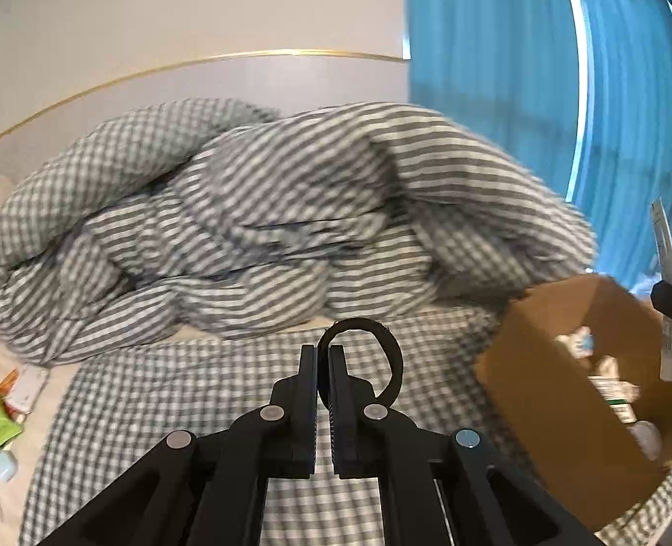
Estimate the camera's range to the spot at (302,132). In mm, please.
365 millimeters
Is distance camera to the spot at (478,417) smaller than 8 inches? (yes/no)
no
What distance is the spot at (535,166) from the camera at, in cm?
163 centimeters
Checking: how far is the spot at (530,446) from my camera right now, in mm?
232 millimeters
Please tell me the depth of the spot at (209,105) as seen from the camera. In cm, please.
43 centimeters
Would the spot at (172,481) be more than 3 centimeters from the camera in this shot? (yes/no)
yes
